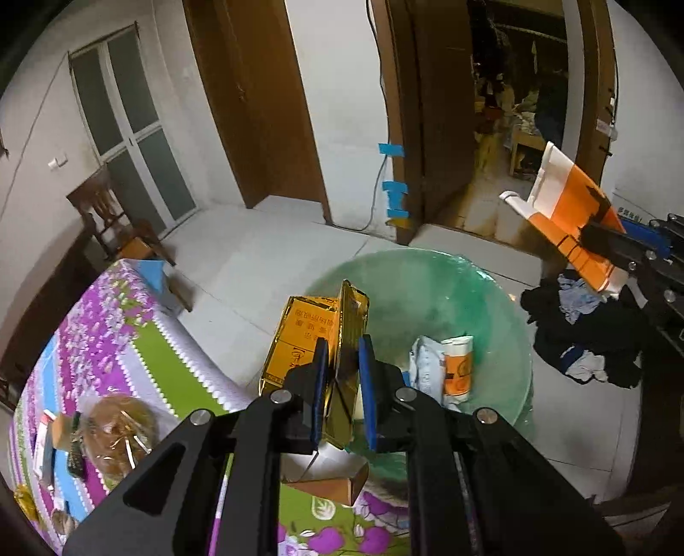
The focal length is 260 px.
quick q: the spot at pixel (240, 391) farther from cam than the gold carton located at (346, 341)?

yes

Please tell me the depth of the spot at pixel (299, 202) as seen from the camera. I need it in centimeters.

193.9 cm

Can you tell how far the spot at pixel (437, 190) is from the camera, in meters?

1.470 m

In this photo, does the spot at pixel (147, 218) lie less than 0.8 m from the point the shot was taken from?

no

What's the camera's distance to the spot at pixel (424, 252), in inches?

11.6 in

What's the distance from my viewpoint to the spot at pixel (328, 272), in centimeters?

29.5 cm

